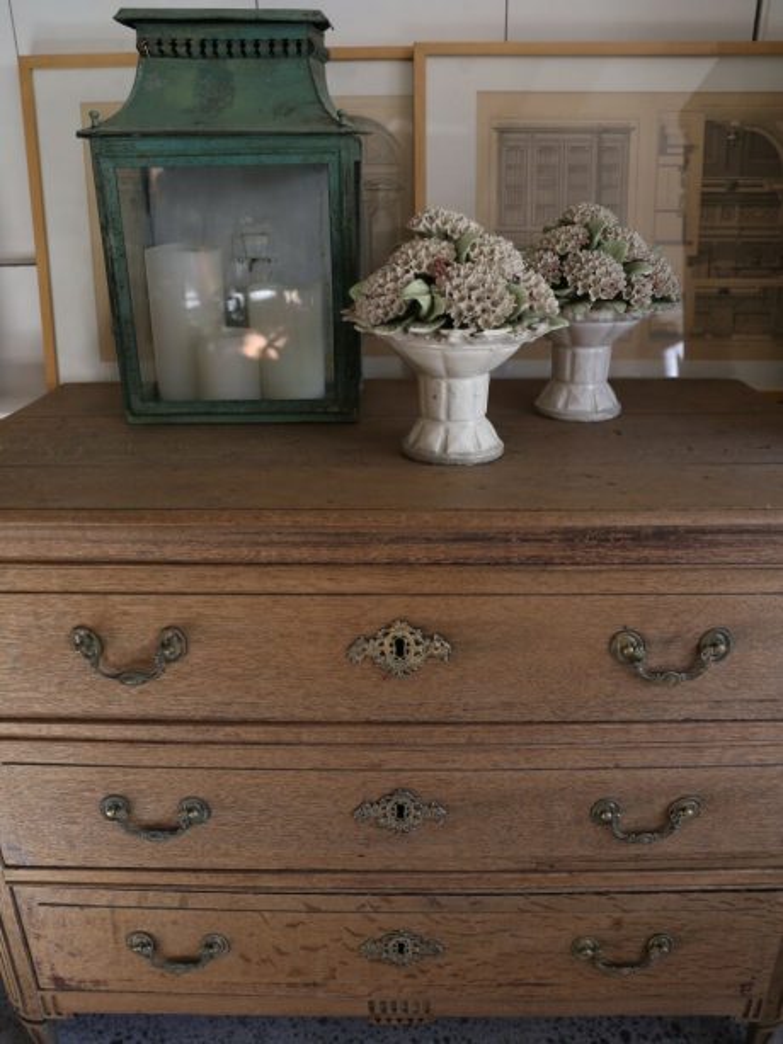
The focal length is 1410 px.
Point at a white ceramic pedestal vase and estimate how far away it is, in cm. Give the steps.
Position in the image: (455, 393)
Endpoints: (446, 463), (463, 332)
Span in the image = sqrt((463 - 446)^2 + (463 - 332)^2) = 132 px
True span: about 16.0 cm
Distance from the camera = focal length * true span / span in the image = 1410 * 16.0 / 132 = 170.9 cm
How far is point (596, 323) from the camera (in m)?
1.82
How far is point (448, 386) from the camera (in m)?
1.71
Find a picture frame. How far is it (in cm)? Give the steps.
Position in the image: (74, 196)
Endpoints: (33, 226), (411, 121)
Span in the image = sqrt((411 - 33)^2 + (226 - 121)^2) = 392 px
True span: about 57.3 cm
Distance from the camera = focal length * true span / span in the image = 1410 * 57.3 / 392 = 206.1 cm
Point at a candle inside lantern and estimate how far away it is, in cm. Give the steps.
Position in the image: (182, 312)
Endpoints: (176, 400), (186, 245)
Span in the image = sqrt((186 - 176)^2 + (400 - 245)^2) = 155 px
True span: about 20.5 cm
Distance from the camera = focal length * true span / span in the image = 1410 * 20.5 / 155 = 186.5 cm
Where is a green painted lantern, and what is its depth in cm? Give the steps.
Position in the image: (230, 220)
Endpoints: (220, 12), (240, 420)
Span in the image = sqrt((240 - 220)^2 + (420 - 12)^2) = 408 px
True span: about 52.4 cm
Distance from the camera = focal length * true span / span in the image = 1410 * 52.4 / 408 = 181.1 cm
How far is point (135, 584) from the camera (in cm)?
164.3
